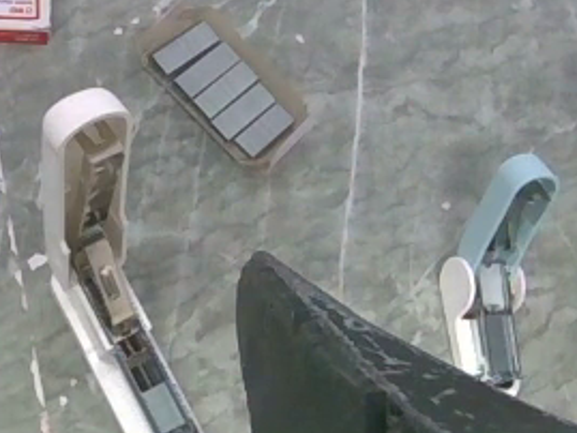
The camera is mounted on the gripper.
distance camera the spot at pixel 164,108
In mm, please.
437mm
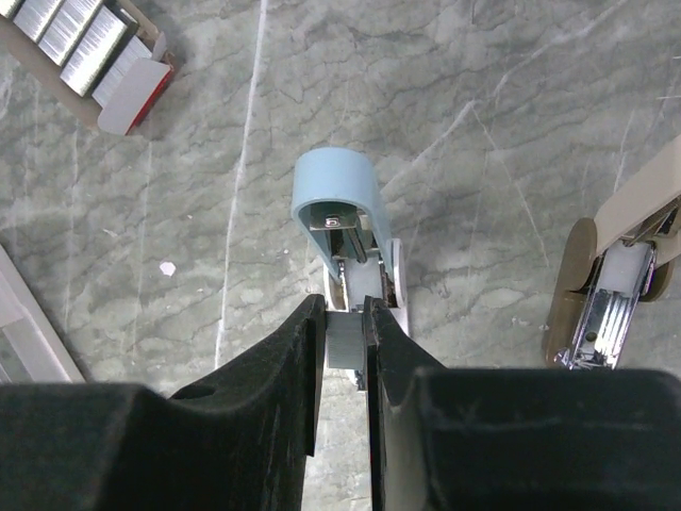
distance camera the spot at pixel 479,274
In mm, please.
180mm
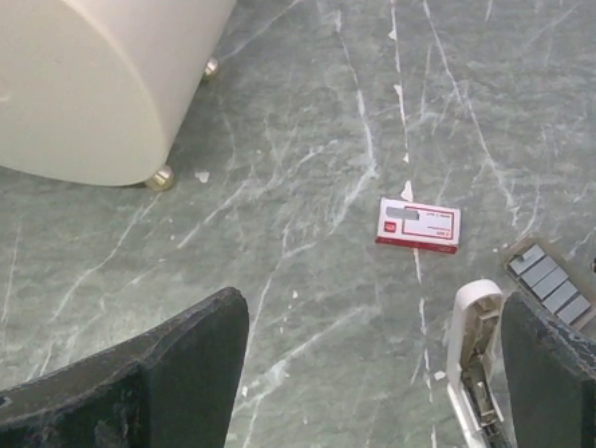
distance camera the spot at pixel 184,209
In mm, please.
503mm
